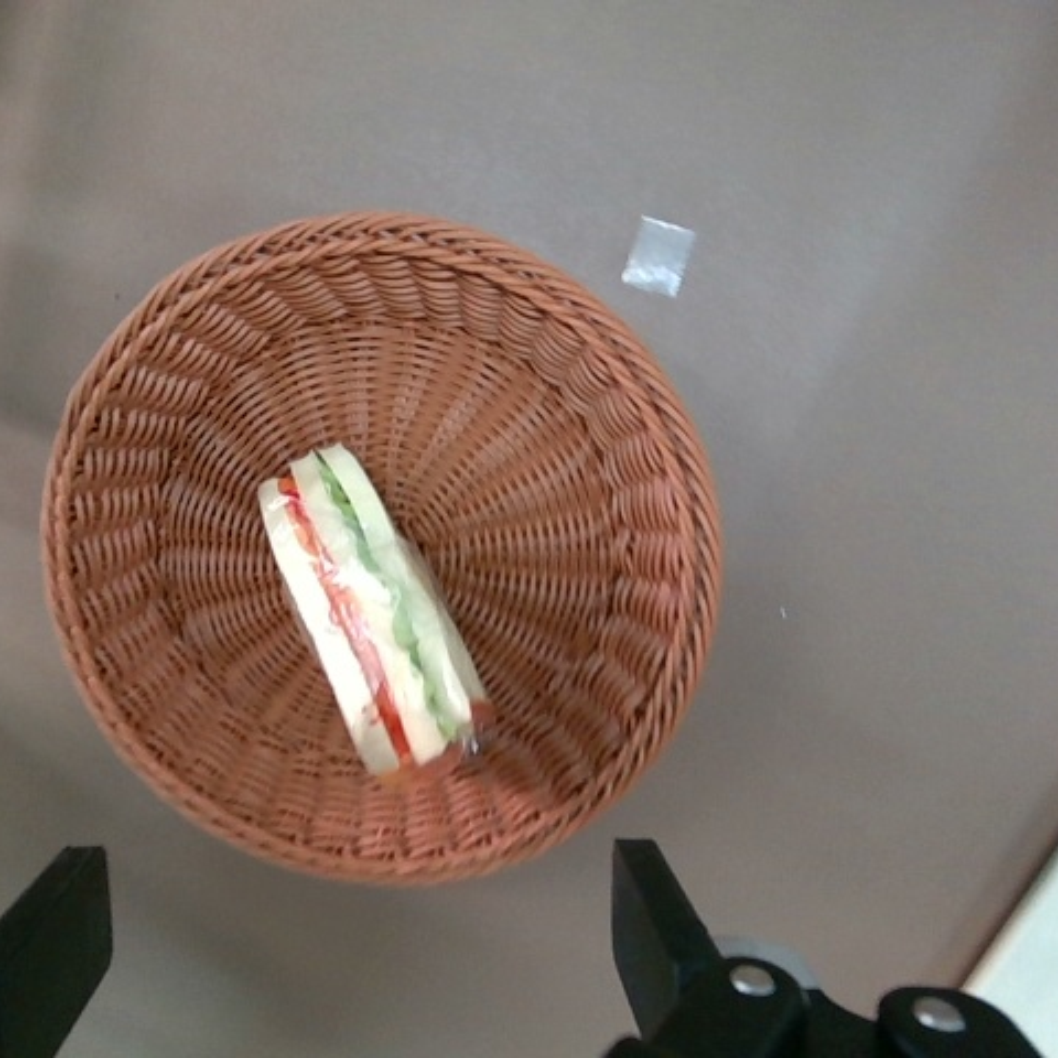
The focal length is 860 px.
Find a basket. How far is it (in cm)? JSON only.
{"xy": [523, 439], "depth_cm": 38.9}
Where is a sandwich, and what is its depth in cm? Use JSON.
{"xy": [391, 649], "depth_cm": 32.2}
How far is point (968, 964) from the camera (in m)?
0.435
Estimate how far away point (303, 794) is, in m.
0.416
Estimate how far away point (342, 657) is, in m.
0.328
